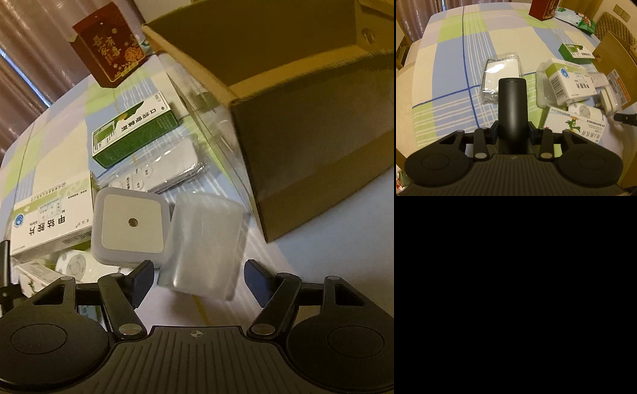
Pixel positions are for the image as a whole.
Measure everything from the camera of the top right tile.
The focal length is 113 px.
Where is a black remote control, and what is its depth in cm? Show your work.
Pixel: (512, 105)
Edges: (498, 116), (527, 115)
Span in pixels = sqrt((527 - 498)^2 + (116 - 115)^2) = 29 px
Actual span: about 3.6 cm
Distance from the camera = focal length * actual span / span in pixels = 113 * 3.6 / 29 = 14.0 cm
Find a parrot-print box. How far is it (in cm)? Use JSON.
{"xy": [575, 126], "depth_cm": 15.1}
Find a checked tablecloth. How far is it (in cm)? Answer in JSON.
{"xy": [453, 63], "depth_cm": 20.4}
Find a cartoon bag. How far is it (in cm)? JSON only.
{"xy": [577, 18], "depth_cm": 37.9}
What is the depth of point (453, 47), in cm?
22.6
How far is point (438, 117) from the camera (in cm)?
15.4
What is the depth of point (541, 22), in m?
0.346
